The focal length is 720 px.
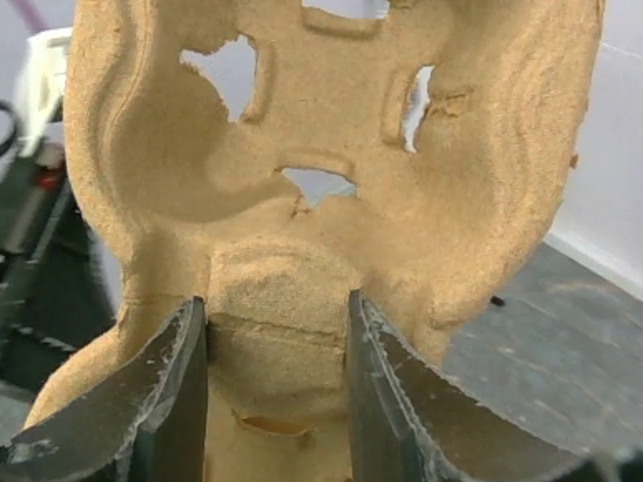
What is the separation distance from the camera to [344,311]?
15.4cm

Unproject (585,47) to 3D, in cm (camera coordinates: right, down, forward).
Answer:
(5.3, -3.9, 14.7)

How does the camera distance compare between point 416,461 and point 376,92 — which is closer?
point 416,461

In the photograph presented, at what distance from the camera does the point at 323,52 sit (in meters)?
0.187

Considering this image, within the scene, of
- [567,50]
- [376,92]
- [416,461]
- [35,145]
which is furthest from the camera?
[35,145]

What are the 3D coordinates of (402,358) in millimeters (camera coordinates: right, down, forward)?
(12, 18, 110)

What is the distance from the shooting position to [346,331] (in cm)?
14.0

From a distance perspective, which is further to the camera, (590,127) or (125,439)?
(590,127)

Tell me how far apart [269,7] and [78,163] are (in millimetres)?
67

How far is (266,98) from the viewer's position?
0.614 feet

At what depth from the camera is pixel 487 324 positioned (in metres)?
0.757

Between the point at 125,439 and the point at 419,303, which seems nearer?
the point at 125,439

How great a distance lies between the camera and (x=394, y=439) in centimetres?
8.2

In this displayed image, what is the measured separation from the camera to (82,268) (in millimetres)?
294

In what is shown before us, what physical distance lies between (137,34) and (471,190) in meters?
0.080

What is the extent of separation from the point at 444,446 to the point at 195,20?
124mm

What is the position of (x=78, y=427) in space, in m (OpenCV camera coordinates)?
(-0.028, 0.022, 0.082)

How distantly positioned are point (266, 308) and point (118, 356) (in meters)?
0.035

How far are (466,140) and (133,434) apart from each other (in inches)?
4.30

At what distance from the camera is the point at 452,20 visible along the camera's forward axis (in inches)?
7.06

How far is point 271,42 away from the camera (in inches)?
7.30

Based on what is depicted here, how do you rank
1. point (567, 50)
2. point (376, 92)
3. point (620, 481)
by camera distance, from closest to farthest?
point (620, 481), point (567, 50), point (376, 92)

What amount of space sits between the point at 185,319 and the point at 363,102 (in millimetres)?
86
